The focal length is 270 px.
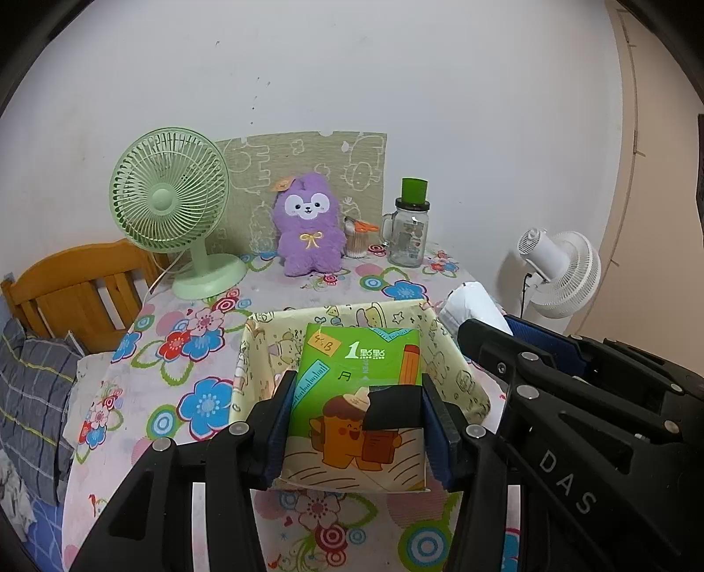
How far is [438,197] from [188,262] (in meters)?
0.660

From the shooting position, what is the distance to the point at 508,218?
723 mm

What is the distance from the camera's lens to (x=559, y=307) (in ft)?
2.014

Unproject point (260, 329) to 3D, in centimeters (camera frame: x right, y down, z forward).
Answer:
(-9.7, 2.2, 26.6)

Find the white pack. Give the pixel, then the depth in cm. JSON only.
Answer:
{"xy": [471, 304], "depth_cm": 13.1}

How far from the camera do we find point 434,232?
70.3cm

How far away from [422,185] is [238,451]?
53.5 centimetres

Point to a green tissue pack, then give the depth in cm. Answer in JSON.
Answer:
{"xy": [359, 392], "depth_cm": 10.0}

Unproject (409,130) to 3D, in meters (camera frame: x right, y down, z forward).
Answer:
(0.130, -0.420, 0.534)

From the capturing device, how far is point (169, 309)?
0.434m

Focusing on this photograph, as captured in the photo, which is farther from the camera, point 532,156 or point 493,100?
point 532,156

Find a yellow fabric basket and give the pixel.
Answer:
(458, 357)

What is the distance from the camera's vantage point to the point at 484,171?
0.622m

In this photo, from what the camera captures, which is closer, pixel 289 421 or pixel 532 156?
pixel 289 421

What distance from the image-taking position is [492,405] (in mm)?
289

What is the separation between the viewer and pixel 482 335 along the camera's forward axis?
0.112m

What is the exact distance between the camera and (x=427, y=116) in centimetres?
51.7

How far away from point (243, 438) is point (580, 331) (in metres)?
1.480

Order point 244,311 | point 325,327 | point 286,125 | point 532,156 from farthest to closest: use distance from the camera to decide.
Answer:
point 532,156, point 286,125, point 244,311, point 325,327

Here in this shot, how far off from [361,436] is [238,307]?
16.40 inches
